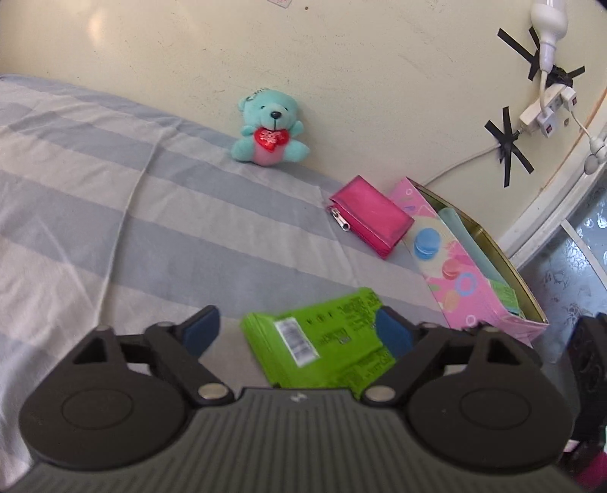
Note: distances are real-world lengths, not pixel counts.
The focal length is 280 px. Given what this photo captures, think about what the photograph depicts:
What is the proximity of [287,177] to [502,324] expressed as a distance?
1.080 feet

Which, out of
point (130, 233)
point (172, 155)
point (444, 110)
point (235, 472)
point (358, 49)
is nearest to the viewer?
point (235, 472)

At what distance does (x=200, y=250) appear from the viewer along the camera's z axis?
0.656 ft

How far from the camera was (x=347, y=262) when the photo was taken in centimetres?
28.7

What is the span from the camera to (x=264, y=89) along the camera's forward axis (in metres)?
0.336

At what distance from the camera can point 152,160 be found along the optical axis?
0.246m

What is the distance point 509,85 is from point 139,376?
2.026 feet

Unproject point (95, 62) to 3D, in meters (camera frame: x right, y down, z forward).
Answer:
(-0.291, -0.263, 0.267)

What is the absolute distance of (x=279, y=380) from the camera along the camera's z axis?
145 millimetres

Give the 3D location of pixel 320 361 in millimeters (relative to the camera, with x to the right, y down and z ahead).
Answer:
(14, 68, 155)

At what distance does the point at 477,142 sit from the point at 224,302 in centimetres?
52.6

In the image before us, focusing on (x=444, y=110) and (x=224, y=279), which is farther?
(x=444, y=110)

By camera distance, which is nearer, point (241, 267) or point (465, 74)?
point (241, 267)

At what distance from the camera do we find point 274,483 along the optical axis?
0.036 meters

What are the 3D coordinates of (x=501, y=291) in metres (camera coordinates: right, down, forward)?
(0.301, 0.070, 0.332)

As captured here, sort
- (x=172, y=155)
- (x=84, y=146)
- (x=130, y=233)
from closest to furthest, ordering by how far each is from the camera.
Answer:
(x=130, y=233) → (x=84, y=146) → (x=172, y=155)

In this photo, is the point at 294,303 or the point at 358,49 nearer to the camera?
the point at 294,303

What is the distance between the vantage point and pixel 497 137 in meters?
0.425

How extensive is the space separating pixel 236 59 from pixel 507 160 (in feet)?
1.826

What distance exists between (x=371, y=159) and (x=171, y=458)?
0.474m

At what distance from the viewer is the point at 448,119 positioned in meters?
0.403

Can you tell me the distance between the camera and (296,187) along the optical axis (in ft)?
1.174

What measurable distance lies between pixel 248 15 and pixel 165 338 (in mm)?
379
